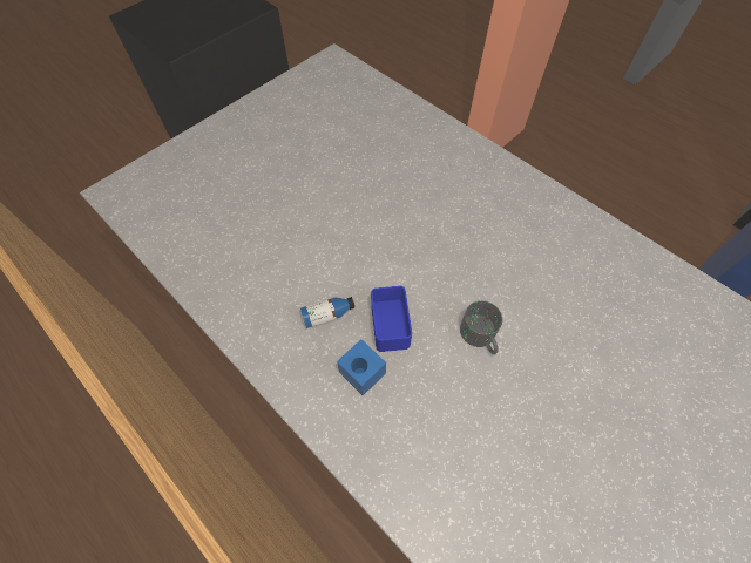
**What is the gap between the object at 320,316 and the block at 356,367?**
around 9.7cm

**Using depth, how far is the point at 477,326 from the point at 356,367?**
around 32.0cm

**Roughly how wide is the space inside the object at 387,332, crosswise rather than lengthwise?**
around 7.8cm

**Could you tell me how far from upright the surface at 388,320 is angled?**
around 90°

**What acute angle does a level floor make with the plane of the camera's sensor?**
around 30°

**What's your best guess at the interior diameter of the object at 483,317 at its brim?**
around 8.6cm

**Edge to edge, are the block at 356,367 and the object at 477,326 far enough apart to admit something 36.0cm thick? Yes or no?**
no

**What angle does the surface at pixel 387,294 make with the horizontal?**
around 89°

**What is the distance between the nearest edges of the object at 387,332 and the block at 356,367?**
around 2.7cm

